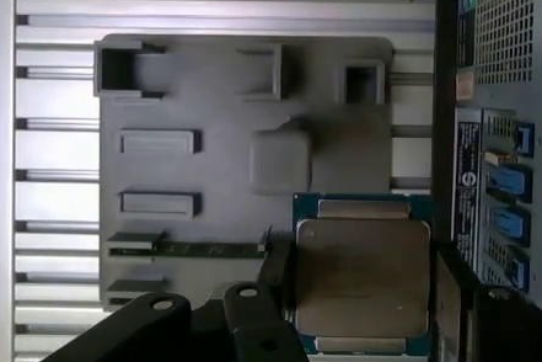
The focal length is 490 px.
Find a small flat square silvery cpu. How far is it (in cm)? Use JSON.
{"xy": [363, 283], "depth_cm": 15.5}
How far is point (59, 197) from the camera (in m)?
0.372
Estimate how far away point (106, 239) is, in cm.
36.4
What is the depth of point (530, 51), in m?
0.225
